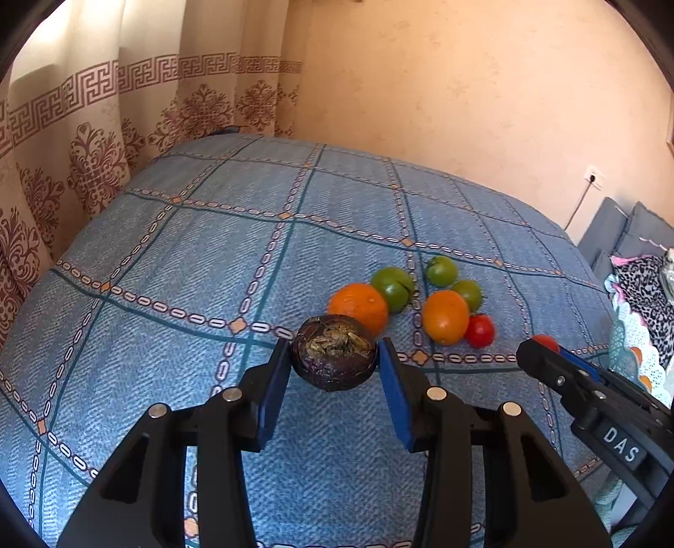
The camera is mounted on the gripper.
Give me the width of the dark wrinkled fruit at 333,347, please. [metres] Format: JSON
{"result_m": 0.038}
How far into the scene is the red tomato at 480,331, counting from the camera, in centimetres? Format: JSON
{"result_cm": 17.3}
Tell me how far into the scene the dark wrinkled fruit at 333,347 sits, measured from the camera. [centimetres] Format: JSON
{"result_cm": 10.8}
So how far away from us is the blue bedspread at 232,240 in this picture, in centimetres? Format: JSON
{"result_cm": 21.2}
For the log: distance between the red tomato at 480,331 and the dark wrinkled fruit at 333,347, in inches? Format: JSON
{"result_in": 5.1}
